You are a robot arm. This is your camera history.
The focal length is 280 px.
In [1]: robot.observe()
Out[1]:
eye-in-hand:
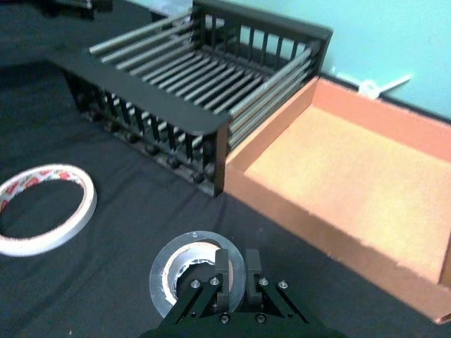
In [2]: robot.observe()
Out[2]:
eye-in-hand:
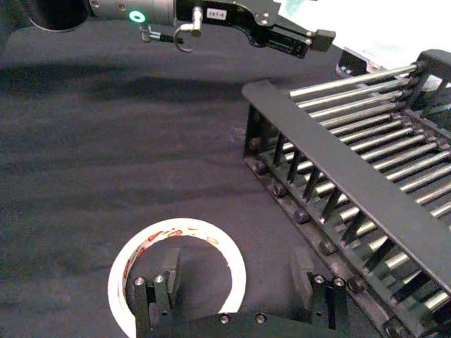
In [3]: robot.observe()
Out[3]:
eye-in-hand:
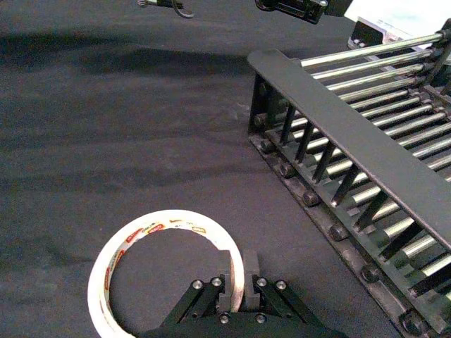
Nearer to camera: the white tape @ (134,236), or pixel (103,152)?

The white tape @ (134,236) is nearer.

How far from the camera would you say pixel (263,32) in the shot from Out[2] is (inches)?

I'd say 10 in.

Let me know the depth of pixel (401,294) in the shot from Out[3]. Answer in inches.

It's 6 in away.

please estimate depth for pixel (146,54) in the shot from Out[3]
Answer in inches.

Approximately 15 in.

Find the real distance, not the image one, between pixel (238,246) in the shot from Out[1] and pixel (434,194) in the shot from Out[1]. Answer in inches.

8 in

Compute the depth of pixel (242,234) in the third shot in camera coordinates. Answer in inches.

Roughly 8 in.

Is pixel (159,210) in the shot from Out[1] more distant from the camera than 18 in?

No.

